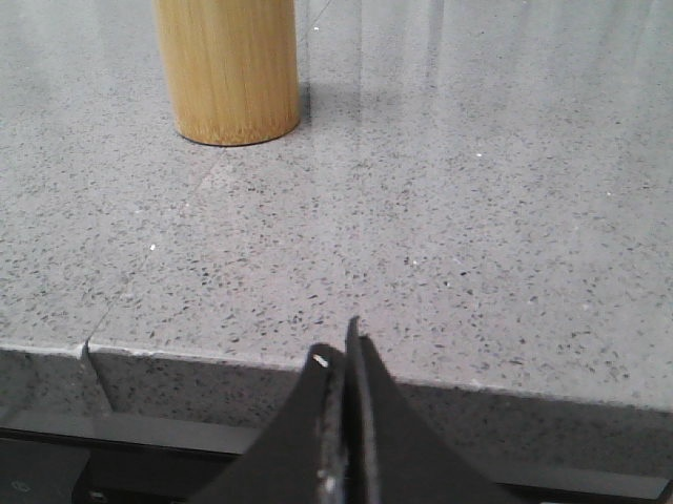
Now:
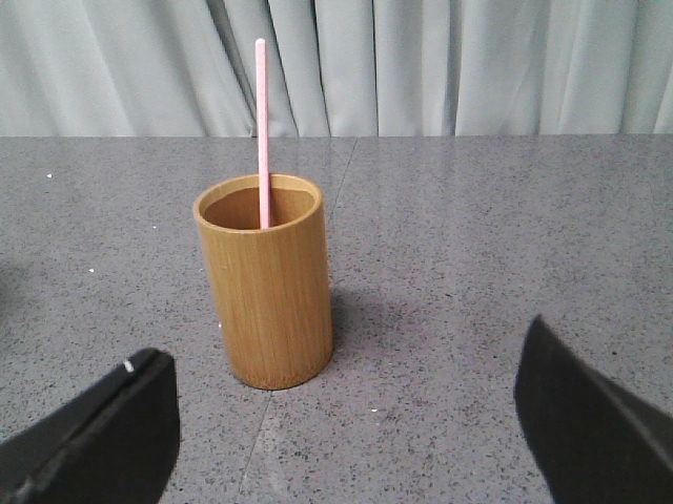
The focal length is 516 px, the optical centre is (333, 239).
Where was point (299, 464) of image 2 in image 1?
[252, 196]
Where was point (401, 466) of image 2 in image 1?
[372, 198]
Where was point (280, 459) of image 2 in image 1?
[230, 193]
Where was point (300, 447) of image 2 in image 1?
[255, 185]
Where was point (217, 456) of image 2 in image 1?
[155, 190]
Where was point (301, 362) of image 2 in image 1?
[260, 110]
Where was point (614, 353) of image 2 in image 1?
[618, 122]
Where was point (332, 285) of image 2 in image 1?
[302, 79]
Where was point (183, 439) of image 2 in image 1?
[116, 179]
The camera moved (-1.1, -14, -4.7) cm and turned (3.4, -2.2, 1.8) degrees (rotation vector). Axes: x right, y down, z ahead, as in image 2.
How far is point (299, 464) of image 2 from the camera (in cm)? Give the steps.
In image 1: (252, 196)
Lens distortion: small
Without the rotation = (252, 196) rotated by (-3.4, 2.2, -1.8) degrees = (272, 229)
Parallax in y = 229 - 464 = -235 px
Pixels from centre = 229 - 239 = -10 px
Depth = (focal length * move down - pixels from centre * move ahead) / parallax = (516 * (-14) - (-10) * (-4.7)) / (-235) = (-7224 - 47) / (-235) = -7271 / (-235) = 30.9 cm
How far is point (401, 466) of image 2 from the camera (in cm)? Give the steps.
In image 1: (372, 198)
Lens distortion: small
Without the rotation = (372, 198) rotated by (-3.4, 2.2, -1.8) degrees = (391, 227)
Parallax in y = 227 - 466 = -239 px
Pixels from centre = 227 - 239 = -12 px
Depth = (focal length * move down - pixels from centre * move ahead) / parallax = (516 * (-14) - (-12) * (-4.7)) / (-239) = (-7224 - 56.4) / (-239) = -7280.4 / (-239) = 30.5 cm
